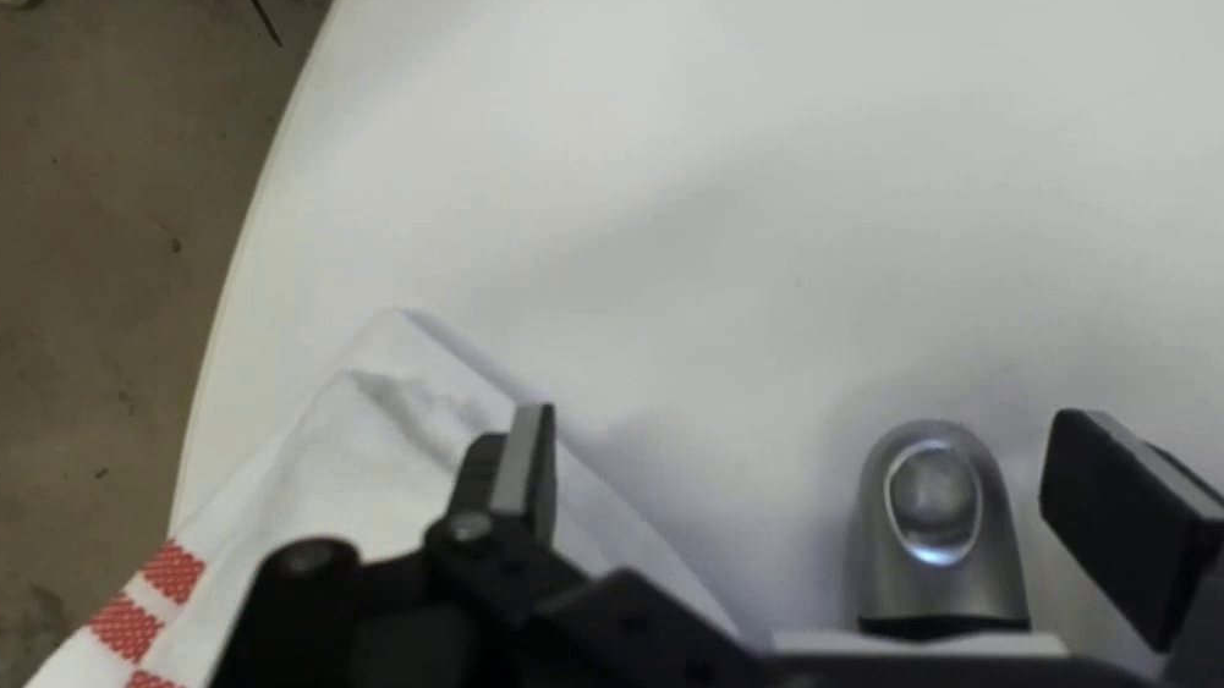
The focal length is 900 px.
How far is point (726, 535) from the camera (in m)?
0.198
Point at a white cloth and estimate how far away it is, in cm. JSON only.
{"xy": [360, 469], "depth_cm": 20.8}
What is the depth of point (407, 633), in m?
0.106
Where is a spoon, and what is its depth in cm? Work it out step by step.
Pixel: (940, 587)
Edge pixels: (849, 536), (1013, 522)
Size in pixels = sqrt((1013 - 849)**2 + (536 - 522)**2) = 165 px
True size ~ 2.9 cm
Depth = focal length * true size / size in pixels = 900 * 2.9 / 165 = 15.8 cm
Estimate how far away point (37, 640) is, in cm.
133.1
